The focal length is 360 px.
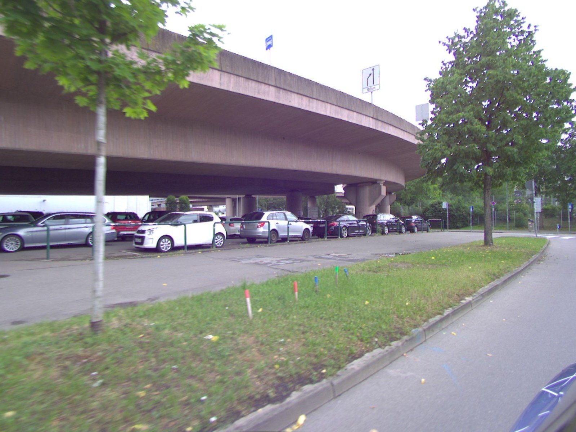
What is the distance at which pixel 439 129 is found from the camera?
13.6m

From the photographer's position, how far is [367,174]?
31393 mm

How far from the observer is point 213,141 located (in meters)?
18.3

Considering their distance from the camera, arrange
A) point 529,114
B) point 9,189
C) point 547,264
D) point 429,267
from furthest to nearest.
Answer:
point 9,189 → point 529,114 → point 547,264 → point 429,267

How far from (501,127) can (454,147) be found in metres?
2.41

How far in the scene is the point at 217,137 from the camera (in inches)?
726

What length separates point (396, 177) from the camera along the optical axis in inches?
1561

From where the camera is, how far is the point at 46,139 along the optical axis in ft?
42.2

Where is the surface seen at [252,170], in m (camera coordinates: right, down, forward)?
(-2.24, -2.79, 22.53)

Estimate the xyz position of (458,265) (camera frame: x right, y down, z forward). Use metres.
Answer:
(4.07, 1.14, 8.85)

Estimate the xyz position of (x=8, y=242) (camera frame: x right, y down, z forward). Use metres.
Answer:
(-9.96, 0.91, 12.15)

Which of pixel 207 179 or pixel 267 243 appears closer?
pixel 267 243

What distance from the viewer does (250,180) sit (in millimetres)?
35370

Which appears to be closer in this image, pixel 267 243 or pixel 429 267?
pixel 429 267

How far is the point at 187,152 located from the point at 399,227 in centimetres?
1544

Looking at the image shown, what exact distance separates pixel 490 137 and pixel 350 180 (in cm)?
2176

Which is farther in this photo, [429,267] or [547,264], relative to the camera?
[547,264]

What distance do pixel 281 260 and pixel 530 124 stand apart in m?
10.3

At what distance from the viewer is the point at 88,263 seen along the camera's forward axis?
9.65 meters

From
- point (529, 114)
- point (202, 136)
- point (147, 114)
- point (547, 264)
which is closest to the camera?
point (147, 114)

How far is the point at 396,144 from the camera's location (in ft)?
98.1

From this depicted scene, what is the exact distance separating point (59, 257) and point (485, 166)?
47.9 ft

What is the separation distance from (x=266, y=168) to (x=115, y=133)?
9.50m
